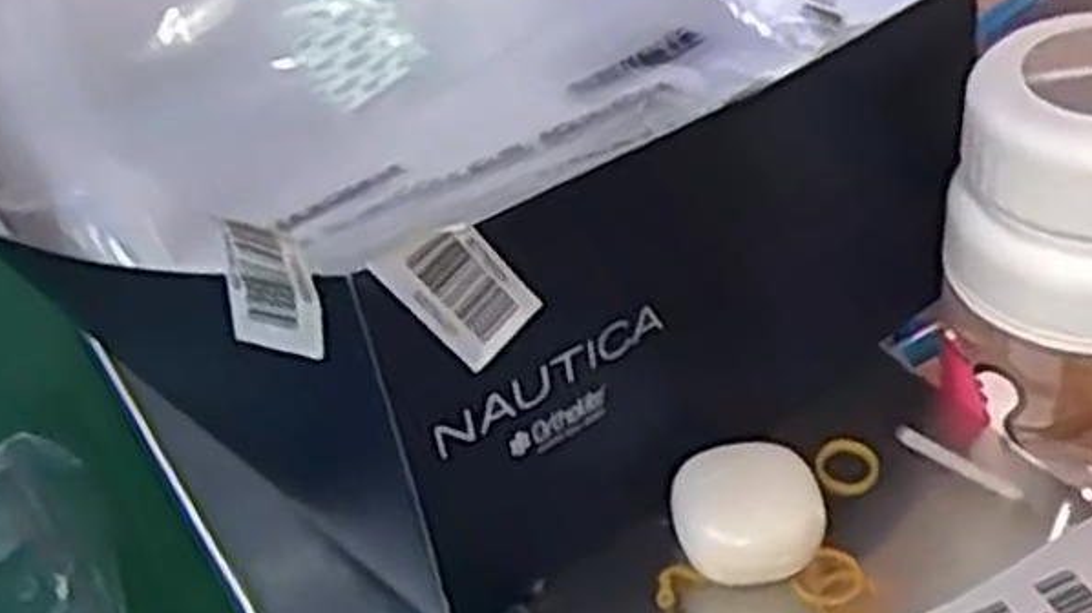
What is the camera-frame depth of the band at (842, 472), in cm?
45.1
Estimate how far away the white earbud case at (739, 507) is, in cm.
41.6
